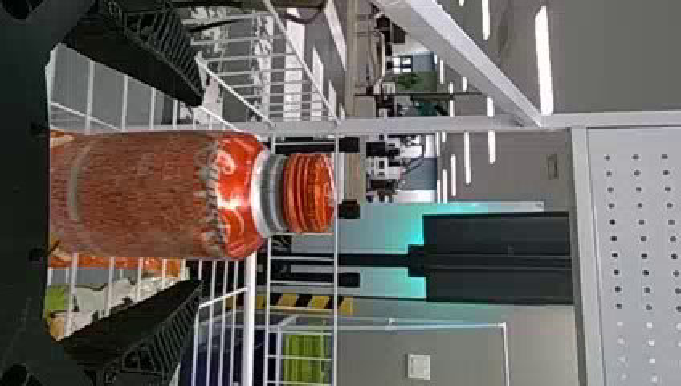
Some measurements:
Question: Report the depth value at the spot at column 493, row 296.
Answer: The spot at column 493, row 296 sits about 1236 millimeters away.

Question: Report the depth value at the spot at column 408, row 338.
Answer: The spot at column 408, row 338 sits about 1909 millimeters away.

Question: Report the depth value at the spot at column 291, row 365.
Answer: The spot at column 291, row 365 sits about 1679 millimeters away.

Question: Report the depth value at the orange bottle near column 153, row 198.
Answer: The orange bottle near column 153, row 198 sits about 152 millimeters away.

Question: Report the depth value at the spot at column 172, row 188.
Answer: The spot at column 172, row 188 sits about 151 millimeters away.

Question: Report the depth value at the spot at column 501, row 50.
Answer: The spot at column 501, row 50 sits about 5278 millimeters away.

